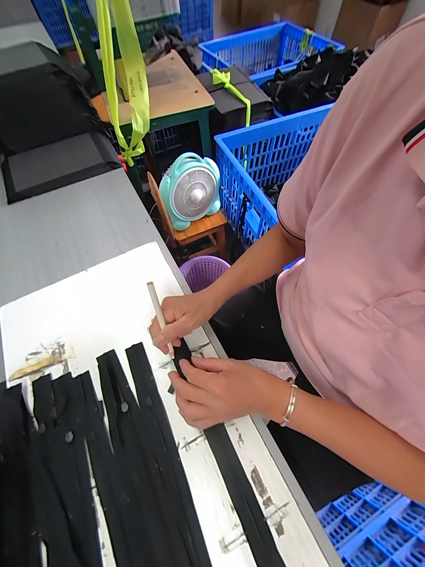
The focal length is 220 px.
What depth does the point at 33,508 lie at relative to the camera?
0.28 metres

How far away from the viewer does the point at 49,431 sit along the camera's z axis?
0.32 m

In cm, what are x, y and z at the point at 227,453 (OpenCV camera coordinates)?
(2.1, 23.9, 31.5)

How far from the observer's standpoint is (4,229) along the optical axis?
0.50 meters

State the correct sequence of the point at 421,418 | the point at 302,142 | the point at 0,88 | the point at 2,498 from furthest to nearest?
1. the point at 302,142
2. the point at 0,88
3. the point at 2,498
4. the point at 421,418

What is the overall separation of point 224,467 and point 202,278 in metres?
0.80

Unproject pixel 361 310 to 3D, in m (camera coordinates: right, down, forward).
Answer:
(0.157, 0.028, 0.236)

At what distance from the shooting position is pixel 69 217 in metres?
0.53

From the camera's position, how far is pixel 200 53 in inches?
56.94

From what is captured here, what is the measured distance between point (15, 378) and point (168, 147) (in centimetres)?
158.7

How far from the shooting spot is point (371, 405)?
0.28m

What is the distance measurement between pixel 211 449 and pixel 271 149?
1.15 m

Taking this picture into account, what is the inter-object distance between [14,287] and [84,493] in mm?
375

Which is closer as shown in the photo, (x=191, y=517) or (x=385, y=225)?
(x=385, y=225)

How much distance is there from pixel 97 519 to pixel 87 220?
0.53 m

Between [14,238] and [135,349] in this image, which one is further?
[14,238]

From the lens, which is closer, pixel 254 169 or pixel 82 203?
pixel 82 203

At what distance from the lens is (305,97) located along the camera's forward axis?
1098 mm

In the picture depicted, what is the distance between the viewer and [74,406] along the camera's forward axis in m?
0.34

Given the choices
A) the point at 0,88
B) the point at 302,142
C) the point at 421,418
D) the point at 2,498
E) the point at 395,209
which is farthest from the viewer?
the point at 302,142

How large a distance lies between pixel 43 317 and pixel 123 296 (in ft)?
0.47

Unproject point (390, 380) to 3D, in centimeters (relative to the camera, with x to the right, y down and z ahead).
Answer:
(18.8, 10.2, 23.6)

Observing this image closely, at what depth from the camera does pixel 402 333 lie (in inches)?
8.35
